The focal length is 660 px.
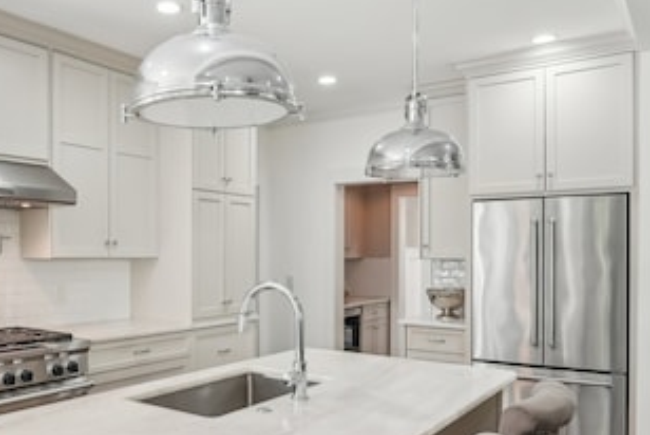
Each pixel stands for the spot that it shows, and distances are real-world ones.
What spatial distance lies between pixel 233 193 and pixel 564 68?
227cm

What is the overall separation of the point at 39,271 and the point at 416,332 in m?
2.63

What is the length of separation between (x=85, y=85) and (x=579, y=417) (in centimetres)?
357

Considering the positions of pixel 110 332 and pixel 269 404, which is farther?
pixel 110 332

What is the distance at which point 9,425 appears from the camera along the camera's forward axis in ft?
5.71

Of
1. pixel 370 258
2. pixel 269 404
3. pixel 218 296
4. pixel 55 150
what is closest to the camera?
pixel 269 404

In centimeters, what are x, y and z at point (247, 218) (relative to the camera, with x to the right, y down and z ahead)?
(-59, 1, 491)

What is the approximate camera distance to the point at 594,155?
413 centimetres

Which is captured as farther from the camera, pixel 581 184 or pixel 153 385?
pixel 581 184

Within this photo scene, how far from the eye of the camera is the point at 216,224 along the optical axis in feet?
15.0

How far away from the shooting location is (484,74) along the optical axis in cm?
451

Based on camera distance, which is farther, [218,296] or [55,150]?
[218,296]

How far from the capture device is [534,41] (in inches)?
162

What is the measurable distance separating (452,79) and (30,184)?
3020mm

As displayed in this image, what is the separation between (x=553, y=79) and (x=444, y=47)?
70 centimetres

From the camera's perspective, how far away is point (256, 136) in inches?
206

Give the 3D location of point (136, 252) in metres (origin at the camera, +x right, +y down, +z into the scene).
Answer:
(-1.24, 0.23, 4.19)

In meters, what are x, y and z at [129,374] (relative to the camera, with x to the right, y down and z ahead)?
(-1.16, 0.93, 3.75)

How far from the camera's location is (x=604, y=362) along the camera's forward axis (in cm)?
405

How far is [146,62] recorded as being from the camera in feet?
4.96

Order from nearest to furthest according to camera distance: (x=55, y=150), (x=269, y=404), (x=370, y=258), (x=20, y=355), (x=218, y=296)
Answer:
(x=269, y=404), (x=20, y=355), (x=55, y=150), (x=218, y=296), (x=370, y=258)

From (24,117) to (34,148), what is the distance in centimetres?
18

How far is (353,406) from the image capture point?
83.8 inches
